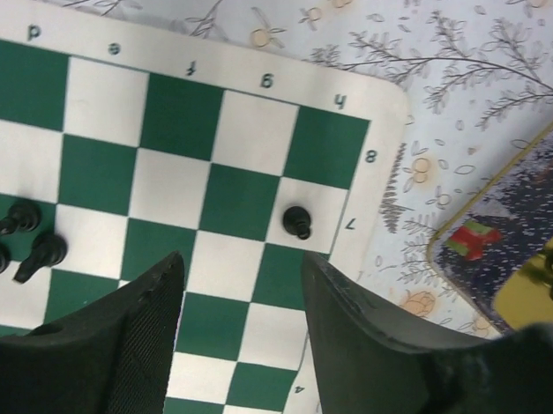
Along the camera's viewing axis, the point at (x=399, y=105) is 0.198 metres out.
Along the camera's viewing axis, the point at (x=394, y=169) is 0.208 metres out.
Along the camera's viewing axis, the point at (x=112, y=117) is 0.181 metres out.
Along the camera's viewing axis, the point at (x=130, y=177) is 0.189 metres out.
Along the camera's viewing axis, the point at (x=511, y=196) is 0.198 metres out.
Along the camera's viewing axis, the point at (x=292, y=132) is 0.194 metres out.
